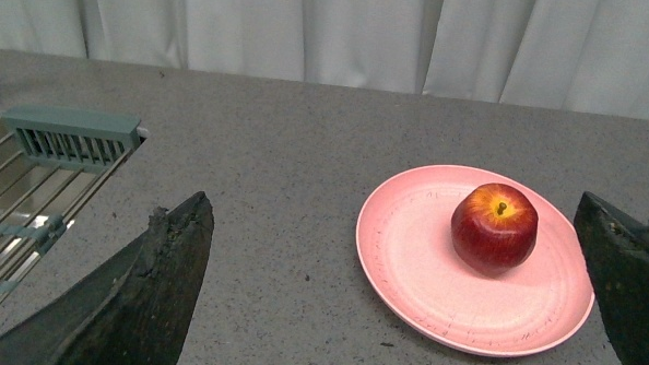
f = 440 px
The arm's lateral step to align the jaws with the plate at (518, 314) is 14.2 centimetres to the right.
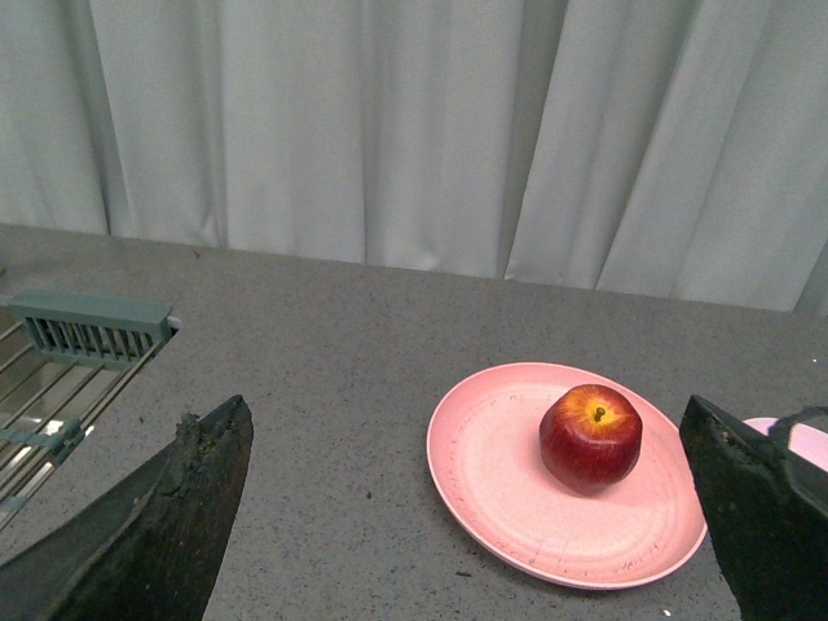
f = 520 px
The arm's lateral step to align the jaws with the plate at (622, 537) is 15.0 centimetres to the right.
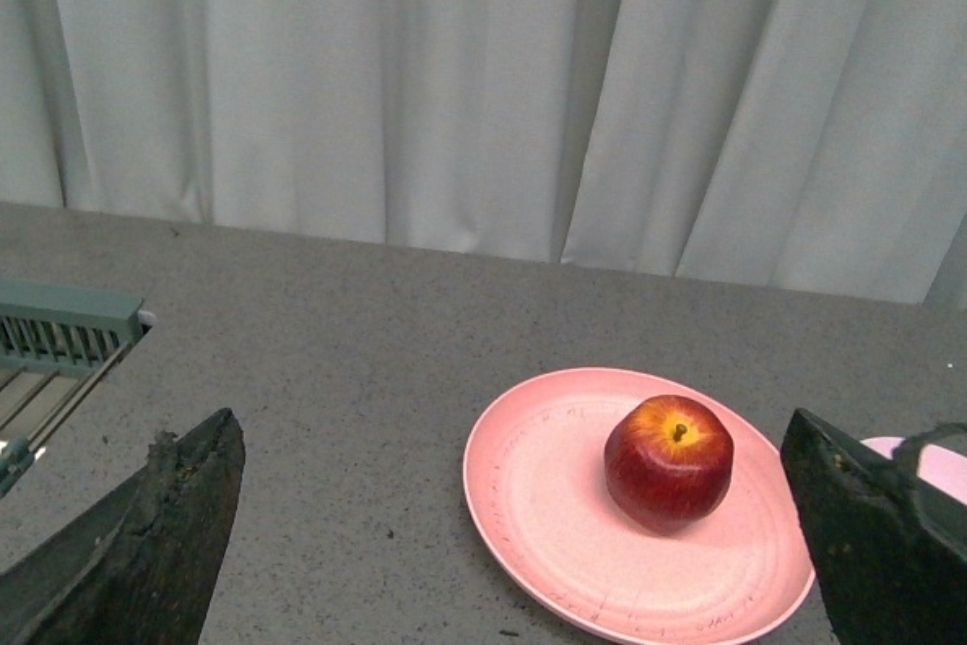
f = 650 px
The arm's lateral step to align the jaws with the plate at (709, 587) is 15.0 centimetres to the right.
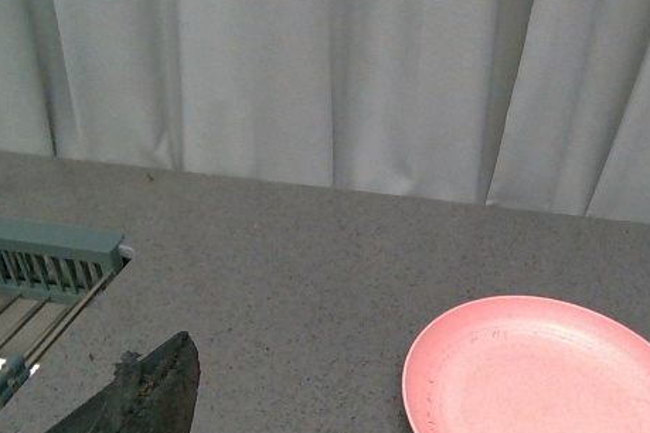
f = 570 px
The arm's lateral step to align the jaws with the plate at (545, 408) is 12.0 centimetres to the right.
